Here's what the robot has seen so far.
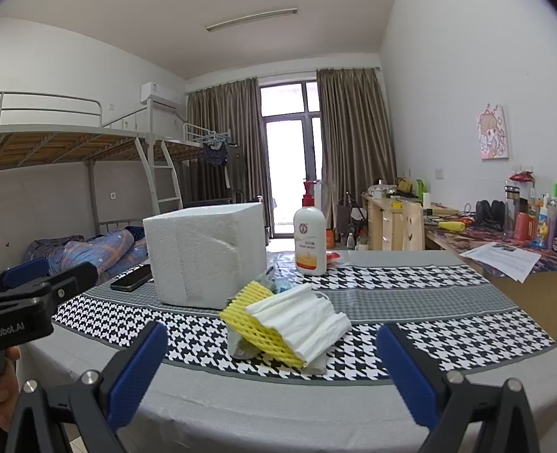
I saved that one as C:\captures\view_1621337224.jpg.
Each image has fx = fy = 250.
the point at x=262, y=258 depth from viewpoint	0.498 m
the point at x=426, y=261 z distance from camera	0.553 m
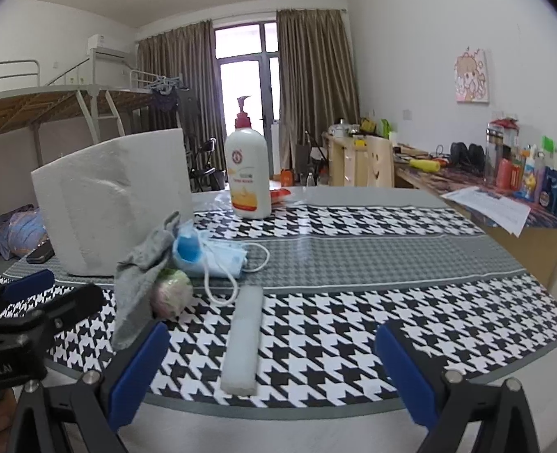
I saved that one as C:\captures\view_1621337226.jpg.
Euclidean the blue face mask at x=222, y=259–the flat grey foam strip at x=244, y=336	0.098 m
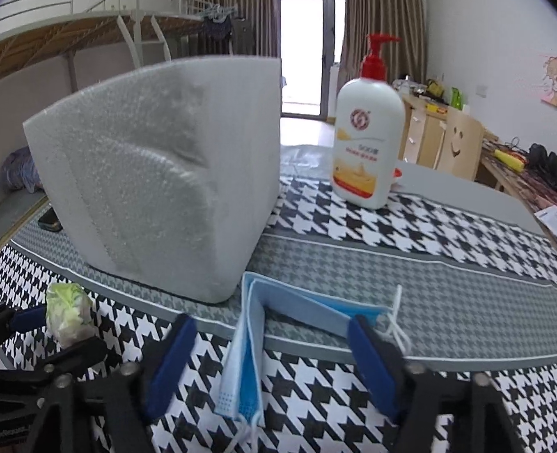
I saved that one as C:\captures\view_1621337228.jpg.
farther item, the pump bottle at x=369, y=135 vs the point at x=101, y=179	The pump bottle at x=369, y=135
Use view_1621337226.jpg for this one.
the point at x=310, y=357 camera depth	0.160 m
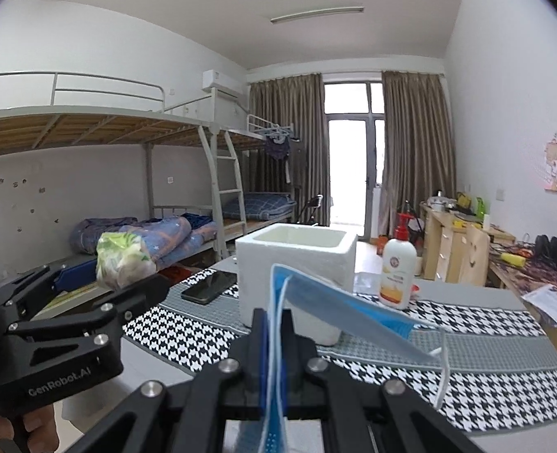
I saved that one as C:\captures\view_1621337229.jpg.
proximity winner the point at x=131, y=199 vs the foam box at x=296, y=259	The foam box at x=296, y=259
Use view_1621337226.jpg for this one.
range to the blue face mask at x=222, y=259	0.253 m
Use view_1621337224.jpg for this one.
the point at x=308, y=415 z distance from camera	0.180 m
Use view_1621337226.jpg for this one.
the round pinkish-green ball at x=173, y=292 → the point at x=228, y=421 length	0.109 m
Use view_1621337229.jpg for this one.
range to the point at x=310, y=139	3.804 m
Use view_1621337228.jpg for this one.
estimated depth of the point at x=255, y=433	0.105 m
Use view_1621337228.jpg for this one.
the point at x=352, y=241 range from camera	0.236 m
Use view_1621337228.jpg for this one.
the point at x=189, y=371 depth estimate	0.135 m
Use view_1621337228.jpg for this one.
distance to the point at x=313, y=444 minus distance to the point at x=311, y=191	-0.209 m
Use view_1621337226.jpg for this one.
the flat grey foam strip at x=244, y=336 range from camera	0.172 m
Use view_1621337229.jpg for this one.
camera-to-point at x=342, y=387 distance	0.062 m
